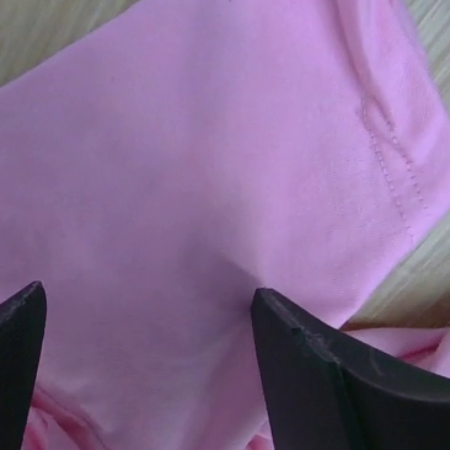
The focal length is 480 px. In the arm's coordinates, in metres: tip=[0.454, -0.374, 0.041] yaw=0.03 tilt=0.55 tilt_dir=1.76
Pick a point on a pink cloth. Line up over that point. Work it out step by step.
Pink cloth: at (245, 134)
Going straight down, the gripper lands at: (155, 278)
Gap right in the picture ≈ 0.027 m
Gap up in the picture ≈ 0.046 m
Picture right, in the arm's axes = (cos(yaw), sin(yaw)) = (cos(0.03), sin(0.03)) = (1.000, 0.030)
Picture up, in the arm's axes = (-sin(yaw), cos(yaw)) = (-0.030, 1.000)
Move = gap right * picture right + gap up * picture up = 0.027 * (1.000, 0.030) + 0.046 * (-0.030, 1.000) = (0.026, 0.047) m
New position = tip + move = (0.454, -0.374) + (0.026, 0.047) = (0.480, -0.327) m
Distance to move = sqrt(0.026^2 + 0.047^2) = 0.054 m
Lined up to begin with (within 0.02 m)? 0.054 >= 0.02, so no
